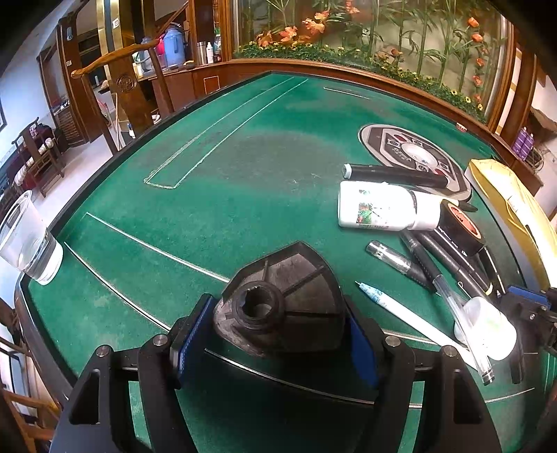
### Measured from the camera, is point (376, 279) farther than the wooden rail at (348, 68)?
No

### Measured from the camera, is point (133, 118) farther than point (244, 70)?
No

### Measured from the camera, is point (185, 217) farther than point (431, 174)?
No

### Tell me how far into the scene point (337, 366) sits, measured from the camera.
0.102 metres

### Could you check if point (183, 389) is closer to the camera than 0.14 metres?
Yes

